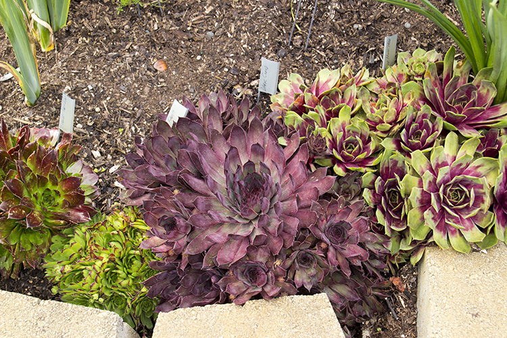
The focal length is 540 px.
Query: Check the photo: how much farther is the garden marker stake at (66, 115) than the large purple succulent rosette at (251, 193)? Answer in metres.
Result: Approx. 0.237 m
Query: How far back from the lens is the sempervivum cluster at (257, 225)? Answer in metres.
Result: Approx. 0.598 m
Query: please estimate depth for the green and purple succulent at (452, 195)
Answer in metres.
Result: Approx. 0.671 m
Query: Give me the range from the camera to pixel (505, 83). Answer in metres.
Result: Approx. 0.708 m
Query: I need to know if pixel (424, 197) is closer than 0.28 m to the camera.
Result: Nope
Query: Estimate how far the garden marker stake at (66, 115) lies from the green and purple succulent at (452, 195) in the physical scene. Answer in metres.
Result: Approx. 0.584 m
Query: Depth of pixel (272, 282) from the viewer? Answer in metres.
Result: Approx. 0.607 m
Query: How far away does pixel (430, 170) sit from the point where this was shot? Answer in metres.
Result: Approx. 0.680 m
